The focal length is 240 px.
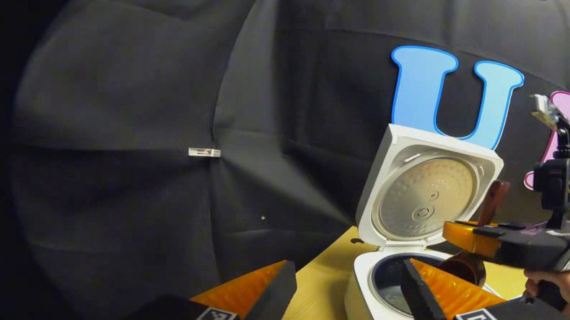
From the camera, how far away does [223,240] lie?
72.3 cm

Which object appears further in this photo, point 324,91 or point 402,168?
point 324,91

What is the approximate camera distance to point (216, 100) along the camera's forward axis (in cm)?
65.9

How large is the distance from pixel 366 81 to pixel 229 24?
46.9cm

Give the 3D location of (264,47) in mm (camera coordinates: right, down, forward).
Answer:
(-88, -396, 656)

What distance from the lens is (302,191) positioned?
743 millimetres

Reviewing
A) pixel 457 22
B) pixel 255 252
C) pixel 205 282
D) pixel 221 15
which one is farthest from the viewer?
pixel 255 252

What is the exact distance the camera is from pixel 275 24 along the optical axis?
635 mm

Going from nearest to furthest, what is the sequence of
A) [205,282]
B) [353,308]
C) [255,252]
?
[353,308] → [205,282] → [255,252]

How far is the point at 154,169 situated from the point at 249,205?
13.66 inches

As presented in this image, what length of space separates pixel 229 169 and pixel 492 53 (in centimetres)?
81.7

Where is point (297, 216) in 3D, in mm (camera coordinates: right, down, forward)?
(37, 220, 777)

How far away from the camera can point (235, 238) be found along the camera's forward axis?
0.750 metres

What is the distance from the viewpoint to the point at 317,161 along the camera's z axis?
682 mm

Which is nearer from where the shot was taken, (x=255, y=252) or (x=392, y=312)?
(x=392, y=312)

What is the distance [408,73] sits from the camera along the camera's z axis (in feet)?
1.500

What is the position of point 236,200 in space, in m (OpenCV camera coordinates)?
(-0.165, 0.146, 0.745)

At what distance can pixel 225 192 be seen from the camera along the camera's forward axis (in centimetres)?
72.4

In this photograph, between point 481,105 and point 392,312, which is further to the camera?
point 481,105

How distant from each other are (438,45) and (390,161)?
394mm

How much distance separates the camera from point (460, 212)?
33.2 centimetres

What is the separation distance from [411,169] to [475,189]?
15.3cm

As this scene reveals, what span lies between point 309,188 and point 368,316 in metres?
0.526
